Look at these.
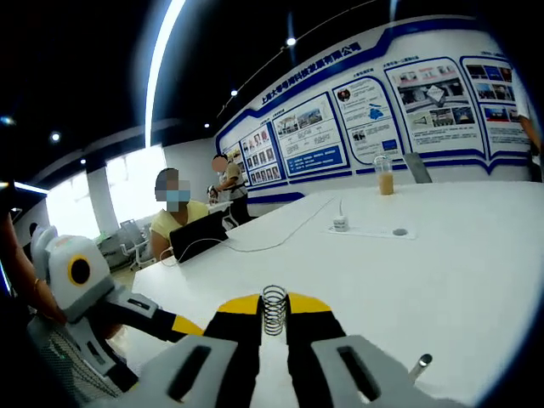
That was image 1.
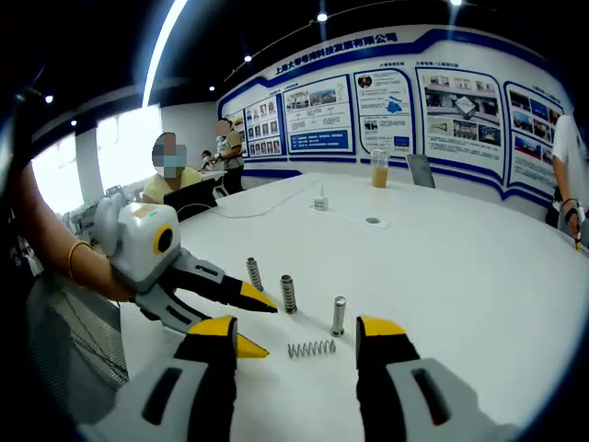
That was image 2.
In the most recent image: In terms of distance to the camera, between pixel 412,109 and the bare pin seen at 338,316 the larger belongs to pixel 412,109.
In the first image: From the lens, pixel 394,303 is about 0.6 feet away.
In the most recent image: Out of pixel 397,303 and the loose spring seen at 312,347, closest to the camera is the loose spring seen at 312,347.
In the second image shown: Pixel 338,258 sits 1.2 feet from the camera.
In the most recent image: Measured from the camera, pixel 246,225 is 1.8 feet away.
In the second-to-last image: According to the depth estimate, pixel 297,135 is 8.4 feet from the camera.
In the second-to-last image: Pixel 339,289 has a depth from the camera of 0.8 feet.
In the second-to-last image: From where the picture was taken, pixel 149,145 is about 10.7 feet away.
